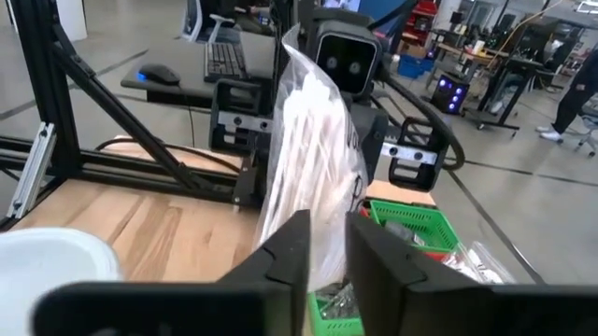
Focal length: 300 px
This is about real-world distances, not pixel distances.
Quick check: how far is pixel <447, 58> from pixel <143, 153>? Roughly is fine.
581 cm.
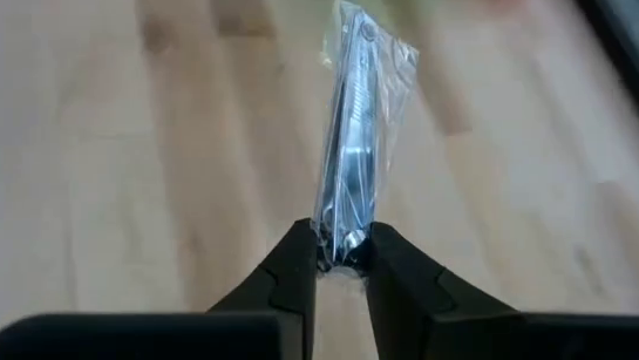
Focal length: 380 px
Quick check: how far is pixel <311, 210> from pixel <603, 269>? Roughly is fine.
21 cm.
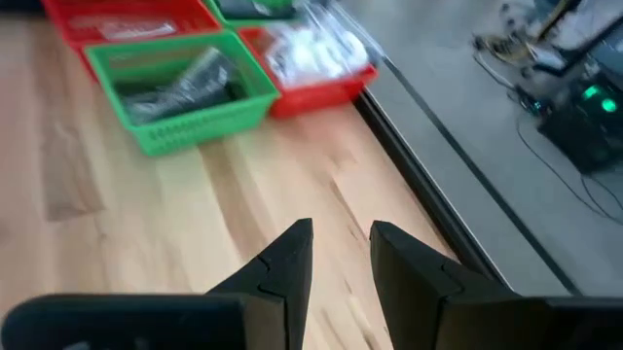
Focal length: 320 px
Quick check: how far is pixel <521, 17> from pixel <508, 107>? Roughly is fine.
183 cm.
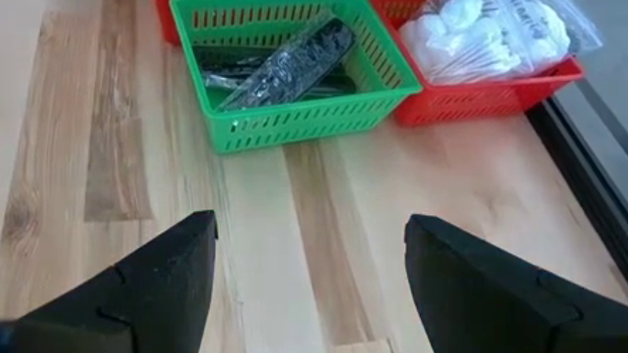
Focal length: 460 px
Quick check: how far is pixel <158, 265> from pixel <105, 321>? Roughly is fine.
2 cm.
